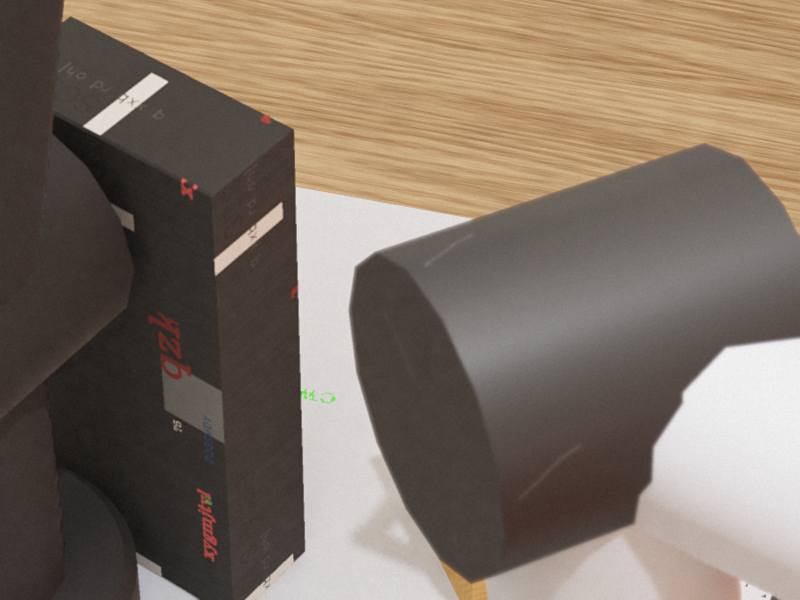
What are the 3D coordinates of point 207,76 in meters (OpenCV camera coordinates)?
(-0.173, -0.200, 2.639)

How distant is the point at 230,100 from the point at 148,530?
173 mm

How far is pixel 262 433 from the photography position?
93.6cm

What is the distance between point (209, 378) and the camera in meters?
0.902

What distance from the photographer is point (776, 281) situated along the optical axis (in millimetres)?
560

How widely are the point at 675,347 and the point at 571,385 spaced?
2.2 centimetres

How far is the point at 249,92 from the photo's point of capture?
2.623m

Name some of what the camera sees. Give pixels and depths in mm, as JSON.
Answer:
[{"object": "box", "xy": [189, 323], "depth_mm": 891}]

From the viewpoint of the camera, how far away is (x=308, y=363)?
3.494 ft

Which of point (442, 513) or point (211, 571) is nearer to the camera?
point (442, 513)

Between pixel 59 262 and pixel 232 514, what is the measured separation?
132 millimetres

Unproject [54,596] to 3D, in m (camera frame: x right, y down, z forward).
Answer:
(-0.110, 0.095, 0.939)

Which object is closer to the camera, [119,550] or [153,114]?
[153,114]

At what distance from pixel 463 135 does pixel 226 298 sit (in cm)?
171.2

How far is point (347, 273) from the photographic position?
1099mm

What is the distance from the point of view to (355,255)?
1.106 meters

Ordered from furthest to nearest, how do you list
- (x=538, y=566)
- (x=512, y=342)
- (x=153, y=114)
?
(x=153, y=114)
(x=538, y=566)
(x=512, y=342)

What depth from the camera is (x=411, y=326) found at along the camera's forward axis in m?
0.561
